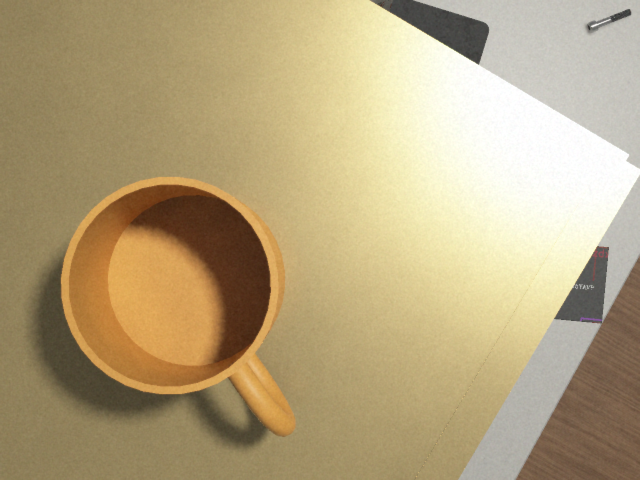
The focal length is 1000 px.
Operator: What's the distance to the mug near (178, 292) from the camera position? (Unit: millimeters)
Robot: 469 mm.
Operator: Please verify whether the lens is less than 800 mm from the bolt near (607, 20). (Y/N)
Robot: N.
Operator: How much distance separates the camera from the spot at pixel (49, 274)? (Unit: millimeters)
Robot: 473 mm.
